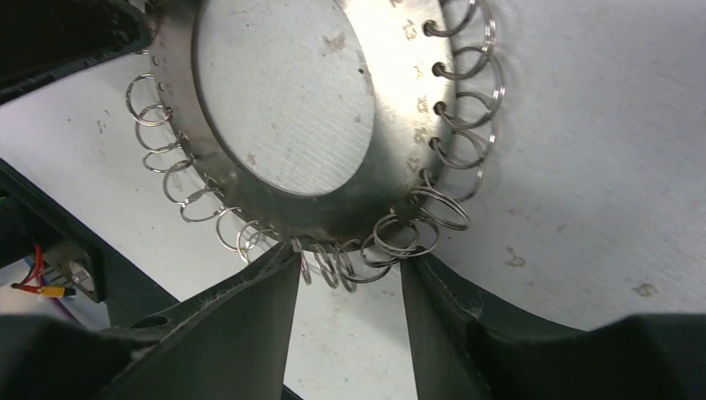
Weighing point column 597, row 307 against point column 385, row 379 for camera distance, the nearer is point column 597, row 307.
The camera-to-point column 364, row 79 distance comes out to 13 cm.
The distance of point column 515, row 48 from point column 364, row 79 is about 5 cm.
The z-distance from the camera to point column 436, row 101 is 12 cm.
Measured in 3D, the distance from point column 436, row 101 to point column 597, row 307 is 9 cm.
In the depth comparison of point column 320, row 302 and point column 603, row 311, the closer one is point column 603, row 311.
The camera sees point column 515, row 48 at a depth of 10 cm.
